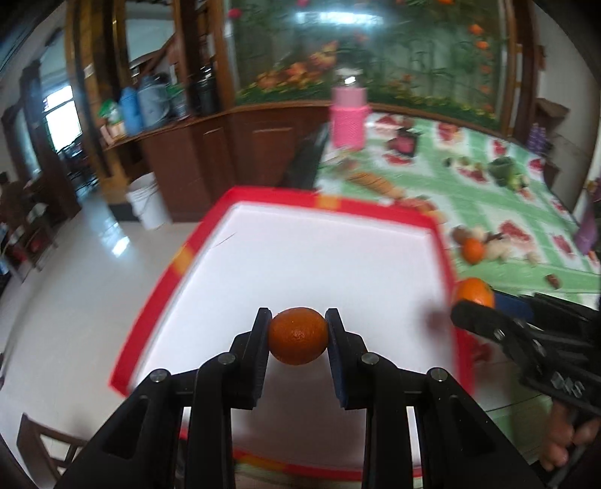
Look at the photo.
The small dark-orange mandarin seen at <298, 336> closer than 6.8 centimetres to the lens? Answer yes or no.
no
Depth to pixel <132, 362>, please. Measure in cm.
13.8 centimetres
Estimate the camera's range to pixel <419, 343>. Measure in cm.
16.5 centimetres
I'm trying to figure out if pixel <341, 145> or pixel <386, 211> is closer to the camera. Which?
pixel <386, 211>
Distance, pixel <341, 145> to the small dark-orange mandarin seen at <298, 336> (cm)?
45.8 centimetres
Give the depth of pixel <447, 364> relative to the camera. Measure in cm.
14.7 centimetres
